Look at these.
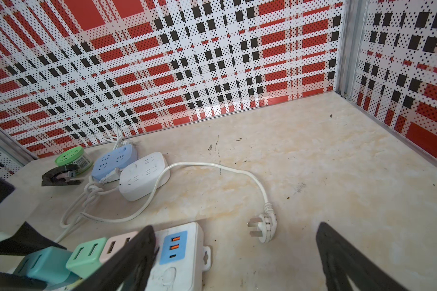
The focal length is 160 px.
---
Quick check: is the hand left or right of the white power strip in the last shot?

right

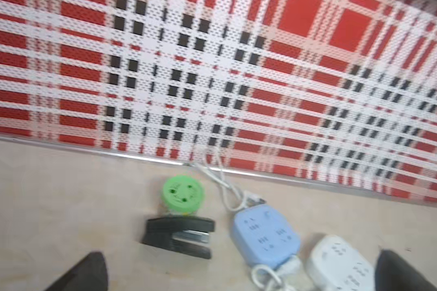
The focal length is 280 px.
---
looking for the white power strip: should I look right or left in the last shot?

right

